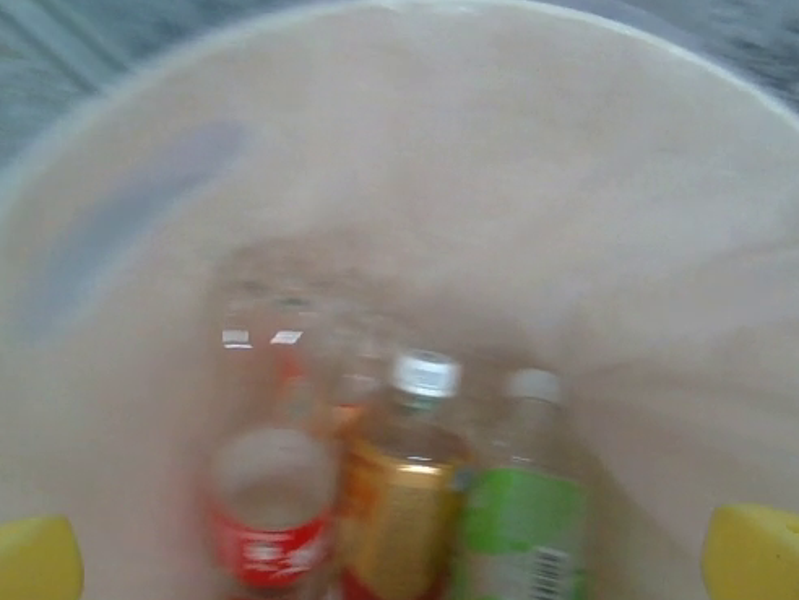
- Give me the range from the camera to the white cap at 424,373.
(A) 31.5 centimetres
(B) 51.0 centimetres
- A
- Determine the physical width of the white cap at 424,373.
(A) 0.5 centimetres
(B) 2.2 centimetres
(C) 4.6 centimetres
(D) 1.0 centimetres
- B
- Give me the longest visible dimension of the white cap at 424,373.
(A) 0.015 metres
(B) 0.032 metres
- B
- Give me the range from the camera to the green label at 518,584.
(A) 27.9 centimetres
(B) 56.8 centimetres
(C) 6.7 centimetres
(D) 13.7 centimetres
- A
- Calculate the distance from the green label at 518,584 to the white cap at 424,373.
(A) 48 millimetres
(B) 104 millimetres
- B
